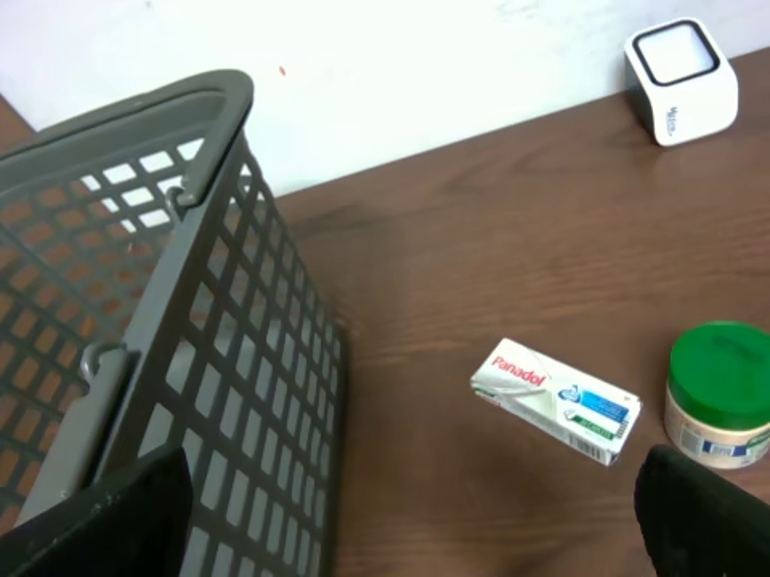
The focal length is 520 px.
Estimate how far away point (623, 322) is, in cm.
45.1
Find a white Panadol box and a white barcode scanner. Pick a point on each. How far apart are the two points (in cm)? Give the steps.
White Panadol box: pixel (562, 399), depth ≈ 38.8 cm
White barcode scanner: pixel (684, 82), depth ≈ 54.0 cm
Offset across the image ≈ 34.5 cm
Depth offset = 54.0 - 38.8 = 15.2 cm
Straight-line distance = √(offset across the image² + depth offset²) = √(34.5² + 15.2²) = 37.7 cm
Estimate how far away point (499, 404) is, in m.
0.434
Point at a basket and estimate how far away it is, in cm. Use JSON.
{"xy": [113, 306], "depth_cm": 48.8}
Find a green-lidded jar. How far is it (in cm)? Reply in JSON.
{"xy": [729, 377], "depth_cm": 30.6}
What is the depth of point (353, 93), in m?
0.663
